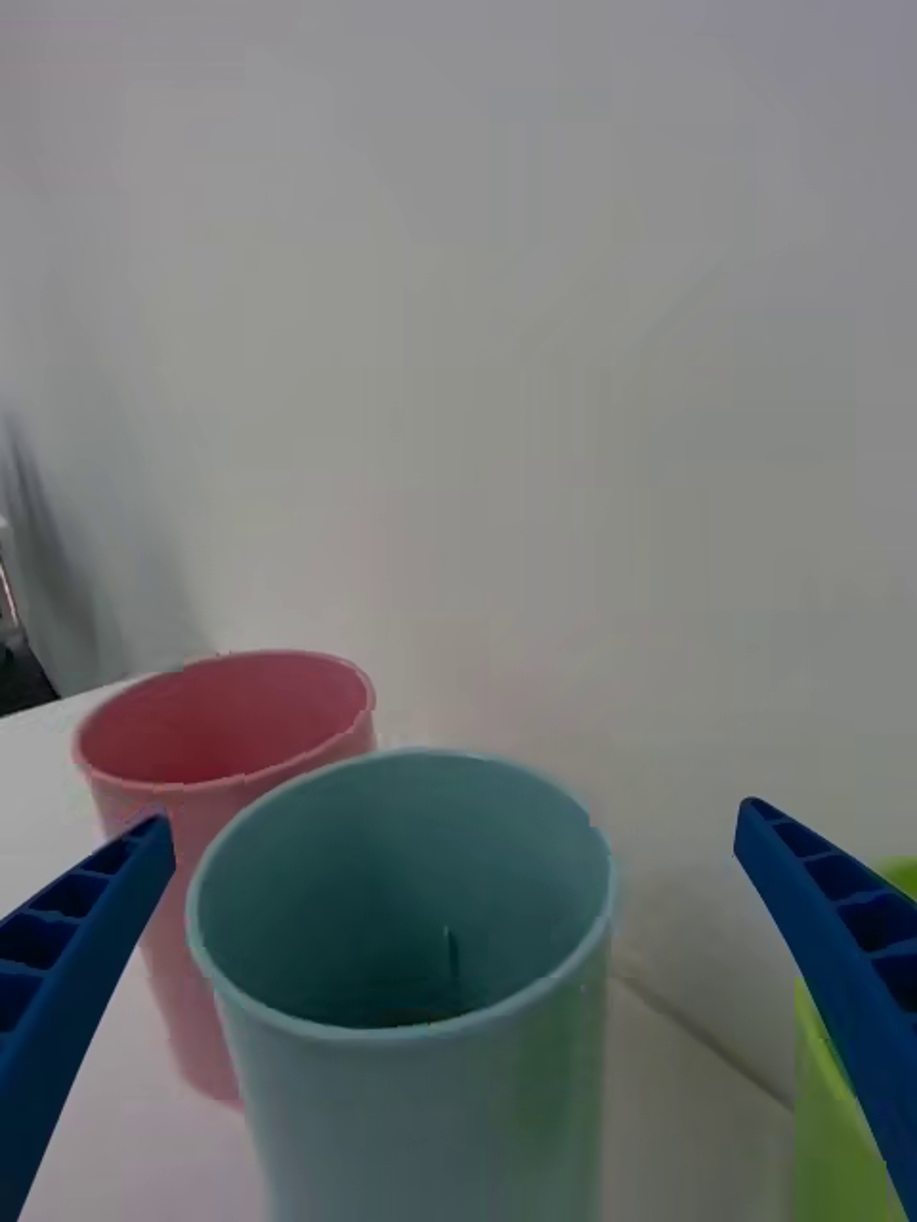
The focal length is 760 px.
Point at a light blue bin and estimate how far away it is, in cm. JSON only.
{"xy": [396, 986], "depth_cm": 39.6}
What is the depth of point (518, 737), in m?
0.529
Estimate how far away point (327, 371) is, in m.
0.596
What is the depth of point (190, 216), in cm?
71.0
